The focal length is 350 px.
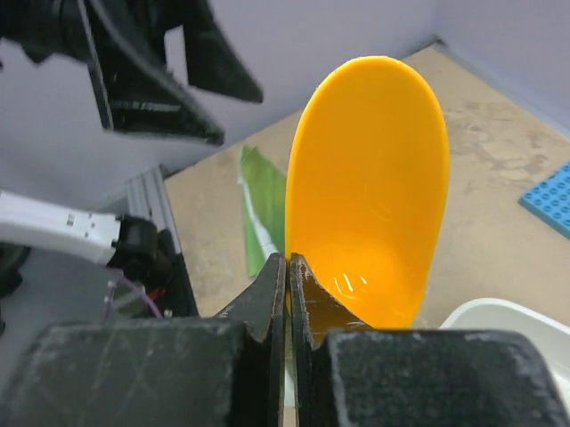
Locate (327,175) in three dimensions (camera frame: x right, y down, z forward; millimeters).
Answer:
(13, -16, 132)

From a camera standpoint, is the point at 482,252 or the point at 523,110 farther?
the point at 523,110

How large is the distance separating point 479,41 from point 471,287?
54.0cm

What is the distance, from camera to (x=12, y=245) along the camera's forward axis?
77.2 centimetres

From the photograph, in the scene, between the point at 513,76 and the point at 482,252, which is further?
the point at 513,76

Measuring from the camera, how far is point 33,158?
2.284 feet

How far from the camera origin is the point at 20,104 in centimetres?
61.9

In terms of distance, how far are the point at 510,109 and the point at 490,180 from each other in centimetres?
17.7

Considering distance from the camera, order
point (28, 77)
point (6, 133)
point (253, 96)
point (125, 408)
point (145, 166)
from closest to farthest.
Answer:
point (125, 408) → point (253, 96) → point (28, 77) → point (6, 133) → point (145, 166)

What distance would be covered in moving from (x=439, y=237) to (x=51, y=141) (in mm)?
749

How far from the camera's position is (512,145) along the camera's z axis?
0.620 meters

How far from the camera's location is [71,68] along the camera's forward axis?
0.611 metres

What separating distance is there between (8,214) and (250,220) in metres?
0.352

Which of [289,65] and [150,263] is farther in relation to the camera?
[289,65]

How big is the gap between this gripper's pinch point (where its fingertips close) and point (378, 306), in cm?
4.3

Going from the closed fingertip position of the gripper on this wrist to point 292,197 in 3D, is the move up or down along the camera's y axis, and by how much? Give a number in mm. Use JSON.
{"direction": "up", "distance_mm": 26}

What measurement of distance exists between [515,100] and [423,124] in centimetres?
70.1

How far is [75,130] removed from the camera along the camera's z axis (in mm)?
690

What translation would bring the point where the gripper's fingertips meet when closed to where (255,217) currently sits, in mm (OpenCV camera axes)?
(-29, -19, 142)

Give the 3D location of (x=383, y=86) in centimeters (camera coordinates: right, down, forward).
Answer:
(3.0, -4.4, 11.6)

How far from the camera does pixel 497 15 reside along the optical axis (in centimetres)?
65.8

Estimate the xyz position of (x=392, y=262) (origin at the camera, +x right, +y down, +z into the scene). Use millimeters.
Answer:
(43, 19, 150)

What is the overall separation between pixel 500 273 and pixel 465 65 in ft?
1.623

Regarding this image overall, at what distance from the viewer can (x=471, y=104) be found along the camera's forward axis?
27.38 inches

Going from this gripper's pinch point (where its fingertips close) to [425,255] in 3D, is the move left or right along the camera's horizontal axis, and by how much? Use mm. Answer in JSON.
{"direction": "right", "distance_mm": 56}

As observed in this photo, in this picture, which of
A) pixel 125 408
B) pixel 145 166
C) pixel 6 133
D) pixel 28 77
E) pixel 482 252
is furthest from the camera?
pixel 145 166

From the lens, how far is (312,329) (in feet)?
0.237
